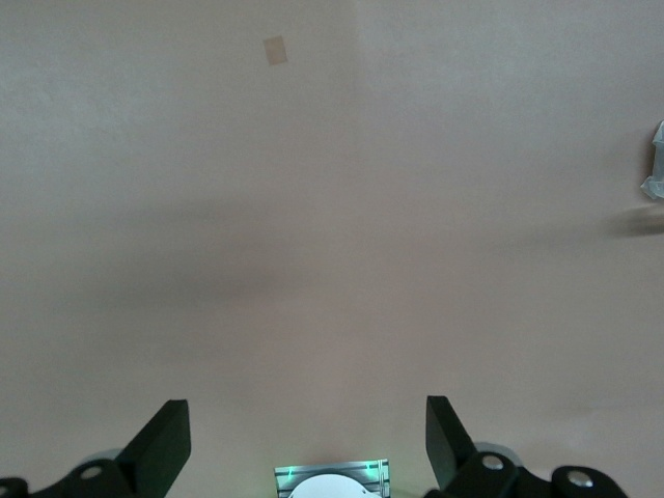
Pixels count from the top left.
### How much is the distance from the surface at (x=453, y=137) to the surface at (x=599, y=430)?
approximately 21.4 inches

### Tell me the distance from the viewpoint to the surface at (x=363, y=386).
approximately 24.6 inches

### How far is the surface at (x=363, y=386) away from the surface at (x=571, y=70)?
approximately 20.3 inches

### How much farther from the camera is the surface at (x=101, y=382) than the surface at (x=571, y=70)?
approximately 4.9 inches

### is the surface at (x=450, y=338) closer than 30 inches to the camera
yes

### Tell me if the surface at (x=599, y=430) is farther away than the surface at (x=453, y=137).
yes

